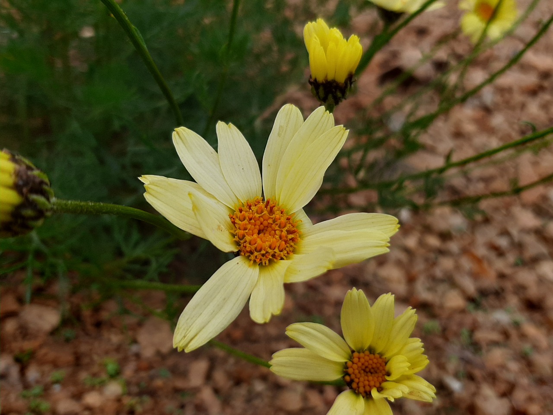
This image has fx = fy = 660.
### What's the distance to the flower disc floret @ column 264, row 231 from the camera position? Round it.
5in

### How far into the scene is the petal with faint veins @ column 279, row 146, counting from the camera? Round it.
5in

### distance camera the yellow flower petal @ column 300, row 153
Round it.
5in

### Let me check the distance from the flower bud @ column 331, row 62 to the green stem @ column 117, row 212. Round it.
2in

